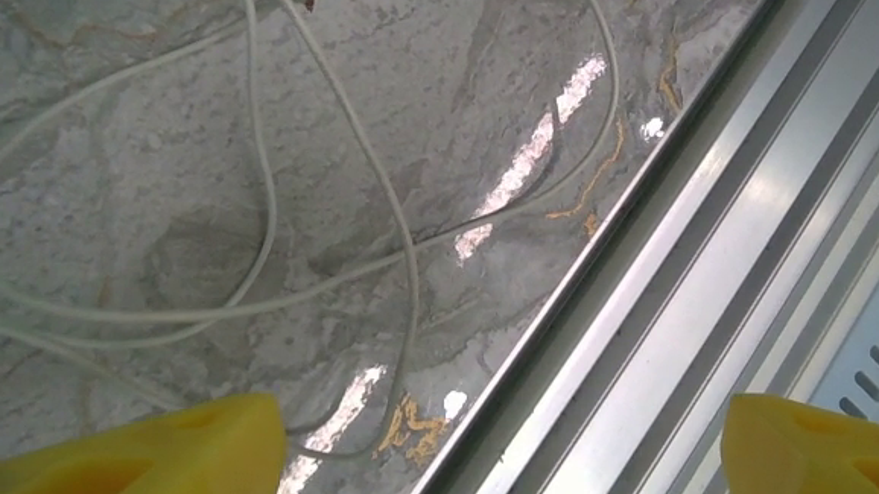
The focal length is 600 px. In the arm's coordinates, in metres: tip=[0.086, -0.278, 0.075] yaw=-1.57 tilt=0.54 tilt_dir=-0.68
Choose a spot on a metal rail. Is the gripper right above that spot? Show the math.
Metal rail: pixel (729, 262)
Spot straight below the gripper: (414, 333)
Gap right in the image ≈ 0.099 m
Gap up in the image ≈ 0.014 m
Image right, in the arm's axes = (cos(yaw), sin(yaw)) = (cos(-1.57), sin(-1.57)) = (0.001, -1.000)
Image up, in the arm's axes = (-sin(yaw), cos(yaw)) = (1.000, 0.001)
Move = gap right × image right + gap up × image up = 0.099 × (0.001, -1.000) + 0.014 × (1.000, 0.001) = (0.014, -0.099) m
Target = tip + move = (0.086, -0.278) + (0.014, -0.099) = (0.100, -0.377) m
Distance to move = √(0.014² + (-0.099)²) = 0.100 m
Lined up (within 0.02 m)? 0.100 ≥ 0.02, so no
